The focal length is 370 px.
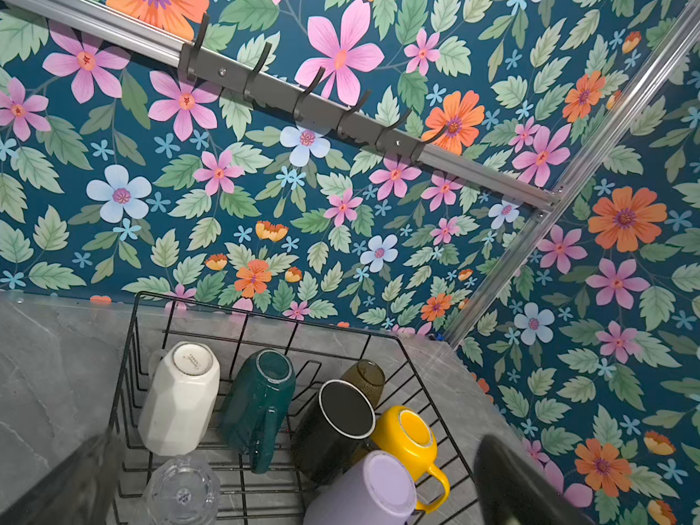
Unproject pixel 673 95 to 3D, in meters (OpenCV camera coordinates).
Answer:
(0.587, -0.292, 0.768)

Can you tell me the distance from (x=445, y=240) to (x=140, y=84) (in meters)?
0.658

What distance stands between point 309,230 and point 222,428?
0.353 meters

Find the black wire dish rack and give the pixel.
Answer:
(133, 349)

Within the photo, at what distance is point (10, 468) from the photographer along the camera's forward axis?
0.343 meters

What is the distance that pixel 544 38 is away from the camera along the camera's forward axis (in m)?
0.654

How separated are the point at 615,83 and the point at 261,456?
885 millimetres

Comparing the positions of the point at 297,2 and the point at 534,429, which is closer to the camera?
the point at 297,2

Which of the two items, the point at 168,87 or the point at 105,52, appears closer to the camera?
the point at 105,52

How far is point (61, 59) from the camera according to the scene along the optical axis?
0.389 metres

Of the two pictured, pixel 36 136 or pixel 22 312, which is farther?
pixel 22 312

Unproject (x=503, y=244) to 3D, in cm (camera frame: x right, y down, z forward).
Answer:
(35.3, -4.2, 93.5)

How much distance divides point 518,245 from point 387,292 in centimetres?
33.5

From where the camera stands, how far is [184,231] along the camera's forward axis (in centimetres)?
57.9

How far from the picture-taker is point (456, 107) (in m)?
0.660

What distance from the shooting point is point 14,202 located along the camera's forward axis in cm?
44.5

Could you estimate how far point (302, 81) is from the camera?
20.62 inches

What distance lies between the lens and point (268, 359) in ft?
1.486
